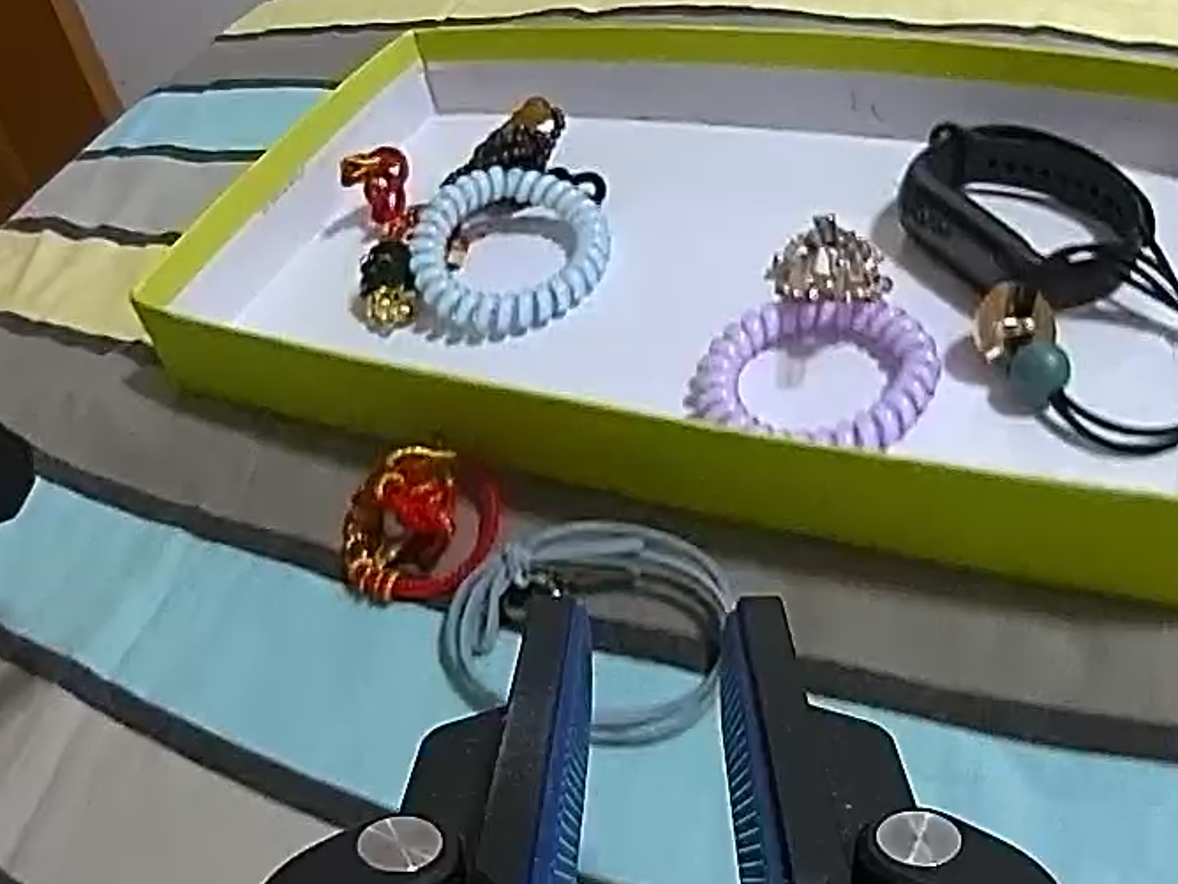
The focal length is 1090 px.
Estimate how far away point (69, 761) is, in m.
0.200
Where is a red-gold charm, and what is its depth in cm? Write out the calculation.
Location: (415, 521)
Edge pixels: (384, 602), (456, 457)
Size in the image = √((456 - 384)² + (602 - 457)²) = 162 px
Actual size ≈ 3.5 cm
Depth = focal length · actual size / size in the image = 1090 · 3.5 / 162 = 23.5 cm
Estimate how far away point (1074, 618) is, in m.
0.187
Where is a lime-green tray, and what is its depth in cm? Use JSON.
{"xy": [655, 445], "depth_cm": 20.8}
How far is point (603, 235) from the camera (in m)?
0.286
